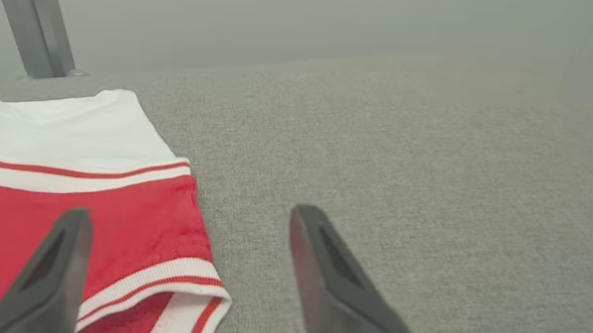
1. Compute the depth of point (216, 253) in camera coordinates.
Close to 20.6 centimetres.
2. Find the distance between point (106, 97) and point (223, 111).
~8.1 centimetres
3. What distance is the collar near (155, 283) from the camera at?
About 17.3 centimetres from the camera.
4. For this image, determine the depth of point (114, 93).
Close to 31.2 centimetres.
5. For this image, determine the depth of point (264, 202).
Maybe 23.4 centimetres.
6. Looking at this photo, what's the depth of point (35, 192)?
Roughly 21.8 centimetres.
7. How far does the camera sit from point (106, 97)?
That's 30.9 centimetres.
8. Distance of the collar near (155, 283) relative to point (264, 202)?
Roughly 7.6 centimetres.
